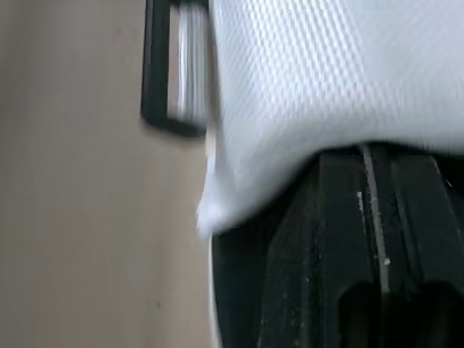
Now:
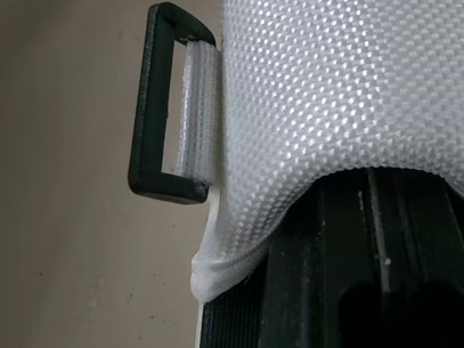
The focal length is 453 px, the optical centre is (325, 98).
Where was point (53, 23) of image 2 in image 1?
out of view
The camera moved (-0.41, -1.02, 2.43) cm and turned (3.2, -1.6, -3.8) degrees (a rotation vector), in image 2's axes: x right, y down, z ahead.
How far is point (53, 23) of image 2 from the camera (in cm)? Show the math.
In image 1: out of view, so can't triangulate
Estimated depth: about 14.8 cm
